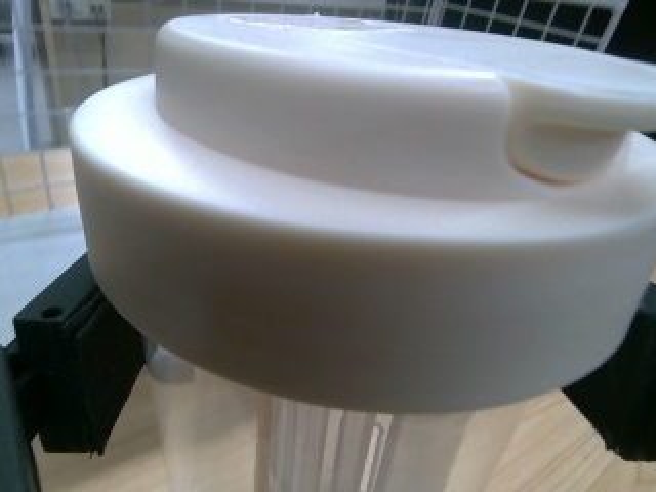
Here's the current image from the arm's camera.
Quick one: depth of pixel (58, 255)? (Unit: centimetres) Estimated at 28.9 cm.
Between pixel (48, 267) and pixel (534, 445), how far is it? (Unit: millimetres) It's about 307 mm.
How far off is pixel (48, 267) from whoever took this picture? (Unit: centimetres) Estimated at 27.8 cm.
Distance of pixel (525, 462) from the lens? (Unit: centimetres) It's about 23.2 cm away.
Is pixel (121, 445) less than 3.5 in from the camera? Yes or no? no
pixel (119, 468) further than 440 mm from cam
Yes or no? no
